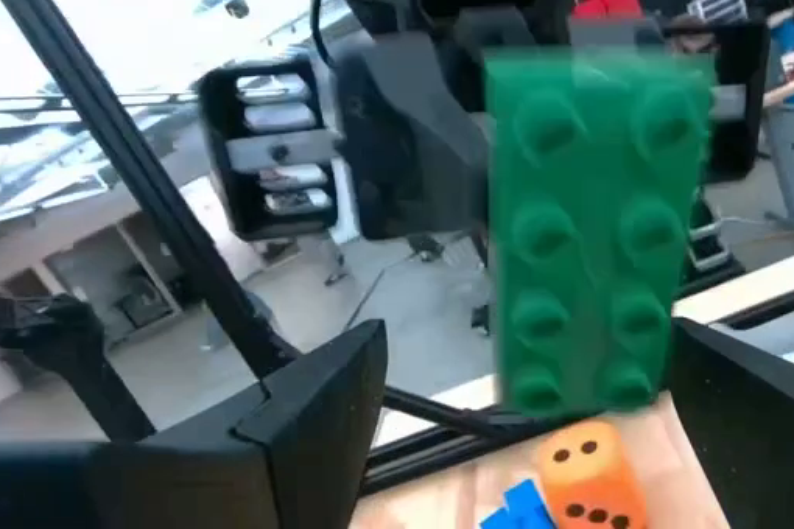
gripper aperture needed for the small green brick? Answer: 1.4 in
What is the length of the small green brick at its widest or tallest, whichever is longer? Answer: 2.7 in
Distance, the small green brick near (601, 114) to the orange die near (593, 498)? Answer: 17.3 in
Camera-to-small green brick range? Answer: 3.2 in
